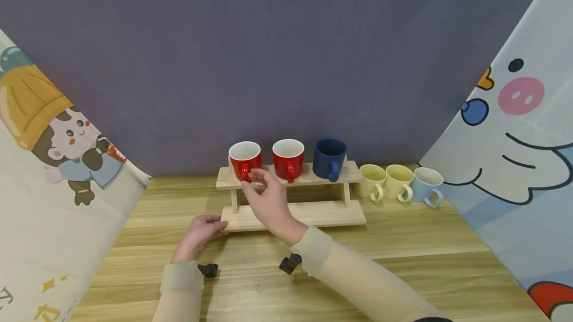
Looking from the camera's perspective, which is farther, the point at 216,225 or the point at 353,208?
the point at 353,208

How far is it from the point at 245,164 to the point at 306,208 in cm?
22.9

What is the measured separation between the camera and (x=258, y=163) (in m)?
0.542

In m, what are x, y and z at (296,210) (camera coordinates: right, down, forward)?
(0.036, 0.154, 0.588)

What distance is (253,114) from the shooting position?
0.527 metres

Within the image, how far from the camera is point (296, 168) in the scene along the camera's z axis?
0.556 metres

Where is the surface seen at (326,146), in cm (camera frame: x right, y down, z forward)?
(10.5, -4.0, 51.9)

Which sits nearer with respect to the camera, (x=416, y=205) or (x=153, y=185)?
(x=416, y=205)

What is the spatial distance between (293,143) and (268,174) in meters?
0.136

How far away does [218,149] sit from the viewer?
2.075 feet

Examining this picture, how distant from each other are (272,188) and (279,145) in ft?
0.513

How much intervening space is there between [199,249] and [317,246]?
278 mm

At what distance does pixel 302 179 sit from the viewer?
1.825 feet

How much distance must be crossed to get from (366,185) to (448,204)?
10.74 inches

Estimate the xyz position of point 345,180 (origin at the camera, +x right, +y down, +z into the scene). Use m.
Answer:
(0.167, 0.058, 0.569)

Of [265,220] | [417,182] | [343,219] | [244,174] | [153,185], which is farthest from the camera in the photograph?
[153,185]

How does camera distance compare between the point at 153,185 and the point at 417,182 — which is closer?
the point at 417,182

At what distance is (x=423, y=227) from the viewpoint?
592 mm

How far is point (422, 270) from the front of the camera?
1.631 ft

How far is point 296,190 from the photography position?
0.708 meters

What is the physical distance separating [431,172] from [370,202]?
0.667 ft

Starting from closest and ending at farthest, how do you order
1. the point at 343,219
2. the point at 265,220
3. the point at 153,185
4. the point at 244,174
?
1. the point at 265,220
2. the point at 244,174
3. the point at 343,219
4. the point at 153,185

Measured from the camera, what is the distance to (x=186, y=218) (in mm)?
639
